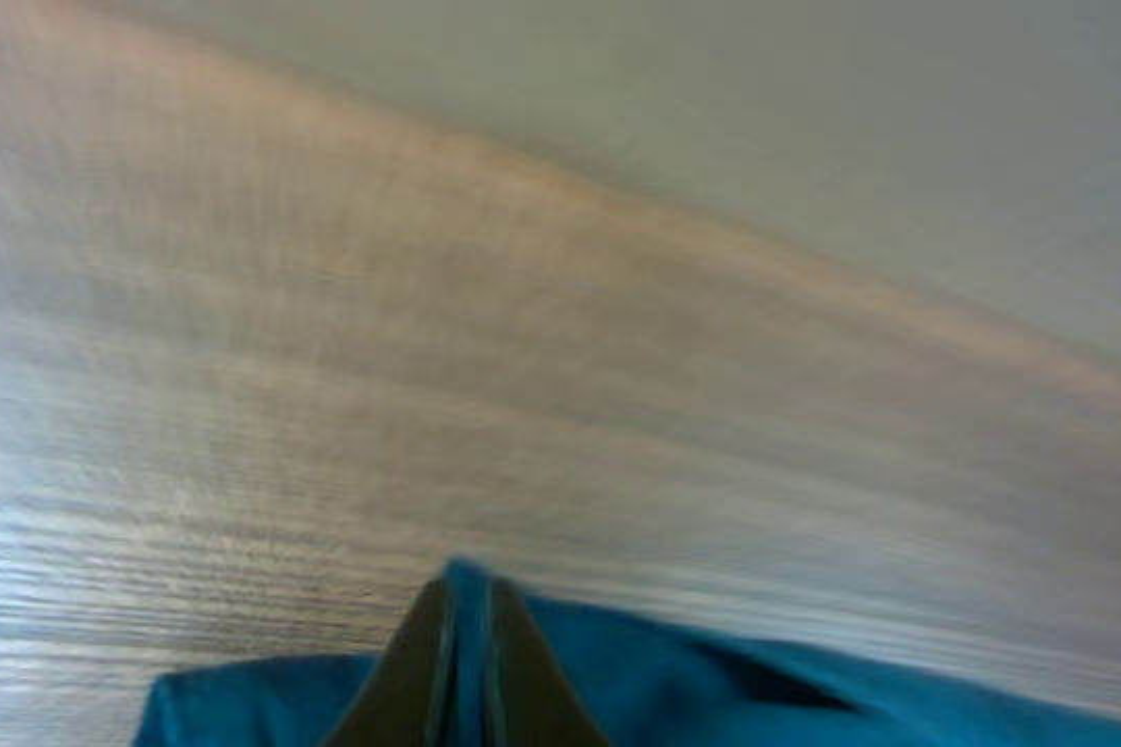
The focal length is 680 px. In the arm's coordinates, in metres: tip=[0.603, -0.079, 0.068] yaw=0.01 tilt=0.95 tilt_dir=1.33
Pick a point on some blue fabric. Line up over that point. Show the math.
Blue fabric: pixel (679, 685)
Where the gripper would land: (365, 647)
Error right in the image ≈ 0.088 m
Error up in the image ≈ -0.007 m
Image right, in the arm's axes = (cos(yaw), sin(yaw)) = (cos(0.01), sin(0.01)) = (1.000, 0.010)
Image up, in the arm's axes = (-sin(yaw), cos(yaw)) = (-0.010, 1.000)
Move = error right × image right + error up × image up = 0.088 × (1.000, 0.010) + (-0.007) × (-0.010, 1.000) = (0.088, -0.006) m
Goal = tip + move = (0.603, -0.079) + (0.088, -0.006) = (0.691, -0.085) m
Length of the move = √(0.088² + (-0.006)²) = 0.088 m
Lined up already (within 0.02 m)? 0.088 ≥ 0.02, so no
